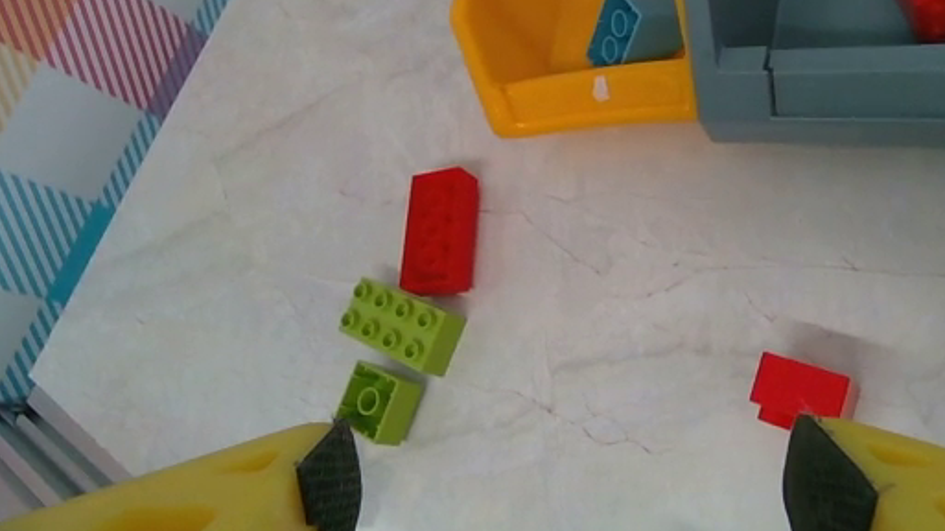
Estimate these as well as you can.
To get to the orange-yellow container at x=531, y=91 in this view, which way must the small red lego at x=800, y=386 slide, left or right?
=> left
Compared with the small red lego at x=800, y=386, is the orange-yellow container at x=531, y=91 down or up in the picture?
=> up
